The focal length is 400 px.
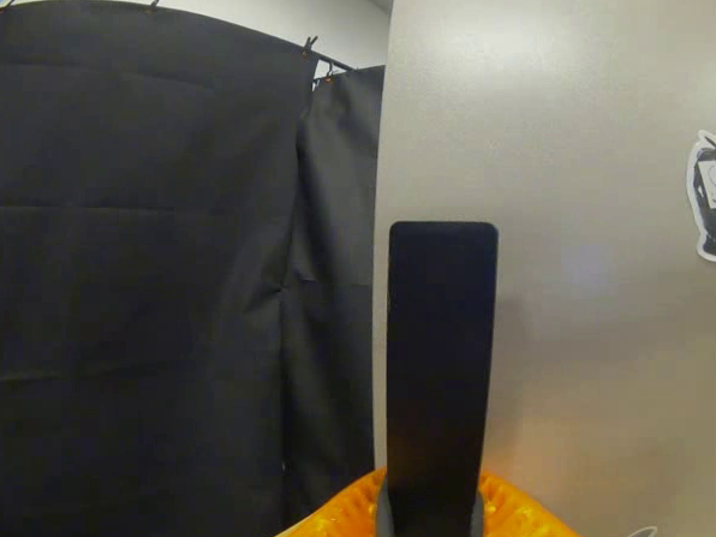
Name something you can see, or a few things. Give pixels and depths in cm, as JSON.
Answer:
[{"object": "pale grey cabinet door", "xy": [643, 341], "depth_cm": 11.2}, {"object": "tall black handle", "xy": [440, 388], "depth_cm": 10.8}]

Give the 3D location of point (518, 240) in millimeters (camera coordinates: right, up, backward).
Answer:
(62, 13, -140)

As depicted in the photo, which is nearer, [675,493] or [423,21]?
[675,493]

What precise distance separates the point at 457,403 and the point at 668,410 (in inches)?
3.58

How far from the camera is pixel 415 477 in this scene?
11.0cm

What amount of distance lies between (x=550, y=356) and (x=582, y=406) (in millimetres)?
28

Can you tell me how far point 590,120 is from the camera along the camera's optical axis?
125 mm

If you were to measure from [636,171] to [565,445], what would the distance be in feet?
0.430

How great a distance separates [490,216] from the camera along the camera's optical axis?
14.6 cm

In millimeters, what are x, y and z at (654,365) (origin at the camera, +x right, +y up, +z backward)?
(110, -40, -109)

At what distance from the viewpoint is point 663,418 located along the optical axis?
10.4 centimetres

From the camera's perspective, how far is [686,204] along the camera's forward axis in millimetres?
104

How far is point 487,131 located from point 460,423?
13.0 centimetres

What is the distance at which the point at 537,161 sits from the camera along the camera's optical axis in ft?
0.448

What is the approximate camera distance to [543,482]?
0.128 metres

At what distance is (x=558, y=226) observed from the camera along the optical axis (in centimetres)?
13.2

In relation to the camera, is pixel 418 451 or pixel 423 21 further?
pixel 423 21
